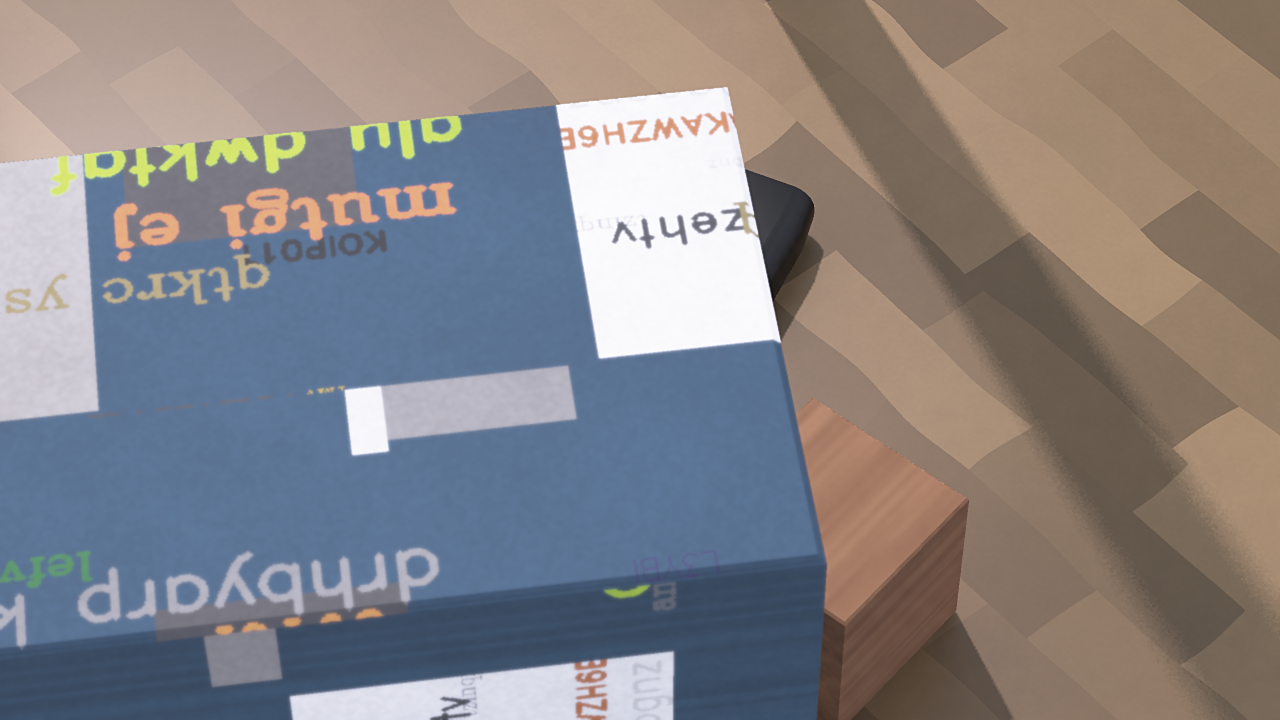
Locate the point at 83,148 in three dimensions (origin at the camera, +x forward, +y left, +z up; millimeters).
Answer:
(599, 90, 34)

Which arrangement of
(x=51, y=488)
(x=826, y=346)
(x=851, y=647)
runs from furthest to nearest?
(x=826, y=346)
(x=851, y=647)
(x=51, y=488)

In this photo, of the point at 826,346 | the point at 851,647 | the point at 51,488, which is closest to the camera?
the point at 51,488

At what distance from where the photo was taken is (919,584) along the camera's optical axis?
0.52 metres

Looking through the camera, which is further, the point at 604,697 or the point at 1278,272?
the point at 1278,272

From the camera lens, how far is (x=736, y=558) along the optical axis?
35.8 centimetres

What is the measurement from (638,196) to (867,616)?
0.462ft

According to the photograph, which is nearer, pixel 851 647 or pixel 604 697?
pixel 604 697

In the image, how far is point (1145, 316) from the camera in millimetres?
577

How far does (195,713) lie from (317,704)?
0.01m

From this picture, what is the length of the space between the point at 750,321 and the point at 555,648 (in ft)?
0.13

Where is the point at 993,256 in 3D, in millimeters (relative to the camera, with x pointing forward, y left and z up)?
(585, -56, 16)

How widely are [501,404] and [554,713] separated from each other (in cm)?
3.2

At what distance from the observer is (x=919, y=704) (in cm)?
53.3

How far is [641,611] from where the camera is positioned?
1.181 feet

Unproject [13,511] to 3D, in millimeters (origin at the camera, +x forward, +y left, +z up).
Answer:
(361, 61, -15)

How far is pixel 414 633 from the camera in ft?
1.17

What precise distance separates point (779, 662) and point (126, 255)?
79 mm

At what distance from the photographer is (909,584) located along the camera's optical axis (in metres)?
0.52

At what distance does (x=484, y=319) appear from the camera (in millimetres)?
376

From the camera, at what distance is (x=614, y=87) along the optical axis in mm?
607

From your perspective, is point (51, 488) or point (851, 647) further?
point (851, 647)
